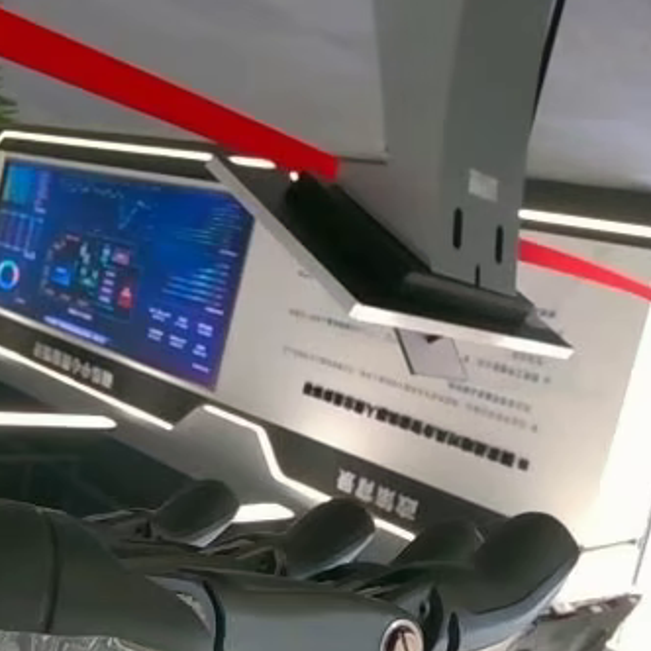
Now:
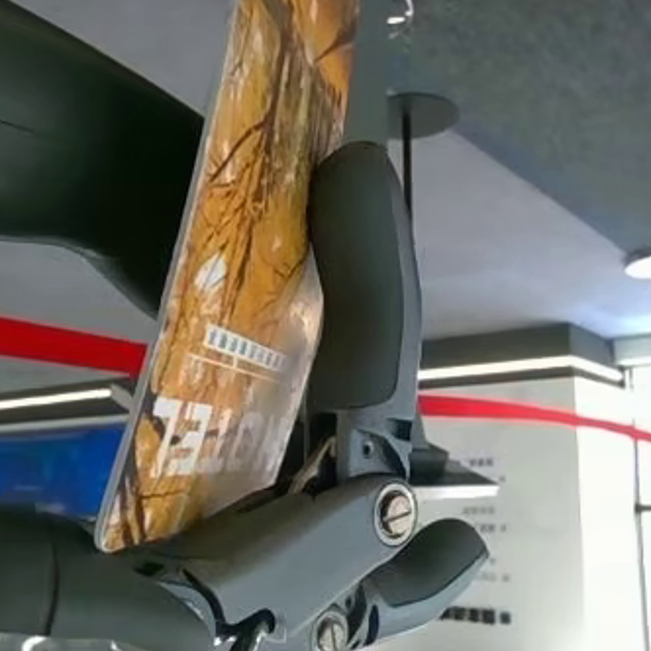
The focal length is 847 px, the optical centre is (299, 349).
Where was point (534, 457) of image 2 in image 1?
[598, 321]
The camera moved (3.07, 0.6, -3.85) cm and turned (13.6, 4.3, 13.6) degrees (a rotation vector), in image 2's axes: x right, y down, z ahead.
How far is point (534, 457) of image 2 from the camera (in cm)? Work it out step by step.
Same point in image 1: (598, 321)
Lens distortion: small
With the camera's turn undone = (598, 321) rotated by (-13.6, -4.3, -13.6) degrees = (540, 459)
Parallax in x = 540 − 534 = 6 px, too small to triangulate
Estimated depth ≈ 541.7 cm
